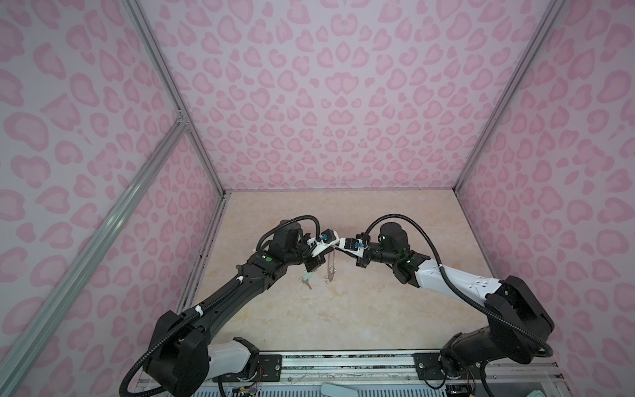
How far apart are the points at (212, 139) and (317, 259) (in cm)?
72.3
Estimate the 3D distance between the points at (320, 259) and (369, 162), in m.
0.617
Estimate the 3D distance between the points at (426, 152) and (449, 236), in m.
0.386
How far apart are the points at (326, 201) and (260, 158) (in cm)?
36.2
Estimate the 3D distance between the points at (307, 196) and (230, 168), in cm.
38.6
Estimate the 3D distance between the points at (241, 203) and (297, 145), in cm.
39.4
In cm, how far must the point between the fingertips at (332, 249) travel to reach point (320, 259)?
10.2
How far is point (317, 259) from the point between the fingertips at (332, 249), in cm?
10.9
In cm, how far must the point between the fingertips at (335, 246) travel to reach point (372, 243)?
12.4
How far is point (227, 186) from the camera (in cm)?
125.4
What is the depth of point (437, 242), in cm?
104.8
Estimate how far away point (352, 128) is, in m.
1.021
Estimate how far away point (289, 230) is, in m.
0.614
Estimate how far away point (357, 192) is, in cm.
122.7
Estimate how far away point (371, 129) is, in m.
1.026
